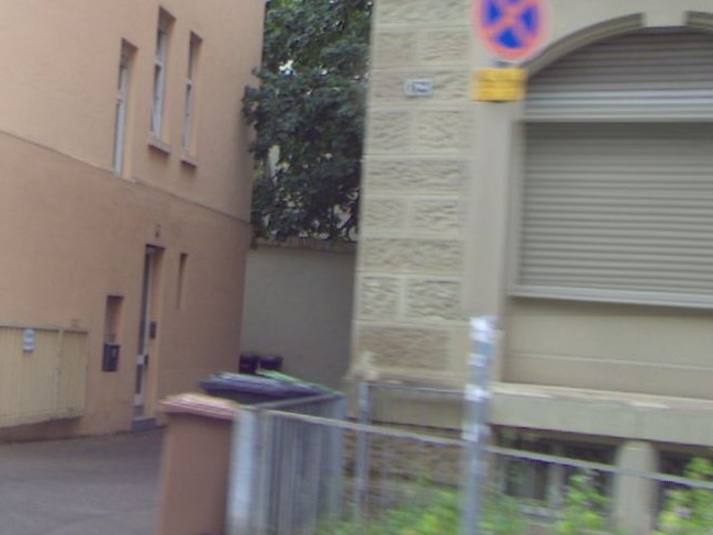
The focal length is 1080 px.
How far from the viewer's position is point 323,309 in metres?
29.1

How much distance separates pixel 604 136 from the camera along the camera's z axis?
895 cm

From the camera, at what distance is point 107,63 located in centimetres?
1501

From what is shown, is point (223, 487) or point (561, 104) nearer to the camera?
point (223, 487)

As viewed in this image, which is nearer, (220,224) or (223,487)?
(223,487)

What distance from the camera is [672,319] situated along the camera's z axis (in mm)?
8694

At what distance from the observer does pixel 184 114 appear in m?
18.1

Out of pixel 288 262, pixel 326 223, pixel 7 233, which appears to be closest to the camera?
pixel 7 233

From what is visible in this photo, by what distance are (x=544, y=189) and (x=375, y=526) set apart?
9.67 feet

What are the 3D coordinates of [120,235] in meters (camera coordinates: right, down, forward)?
(-3.44, -0.46, 15.56)

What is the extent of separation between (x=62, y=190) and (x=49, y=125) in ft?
2.69

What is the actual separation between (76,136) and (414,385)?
7213 mm

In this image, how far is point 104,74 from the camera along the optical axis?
15.0m

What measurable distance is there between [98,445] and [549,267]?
7.23 m

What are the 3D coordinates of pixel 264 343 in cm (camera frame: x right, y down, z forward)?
(-250, 197, 2931)

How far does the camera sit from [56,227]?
13.5m

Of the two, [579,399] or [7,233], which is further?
[7,233]

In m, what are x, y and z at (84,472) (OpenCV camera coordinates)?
(-2.52, 1.85, 9.83)

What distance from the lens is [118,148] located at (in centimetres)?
1592

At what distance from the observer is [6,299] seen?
487 inches

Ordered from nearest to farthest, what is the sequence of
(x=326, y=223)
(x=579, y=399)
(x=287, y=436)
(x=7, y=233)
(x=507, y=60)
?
1. (x=507, y=60)
2. (x=287, y=436)
3. (x=579, y=399)
4. (x=7, y=233)
5. (x=326, y=223)

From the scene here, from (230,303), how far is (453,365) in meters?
12.4

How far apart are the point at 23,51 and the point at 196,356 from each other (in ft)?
25.1
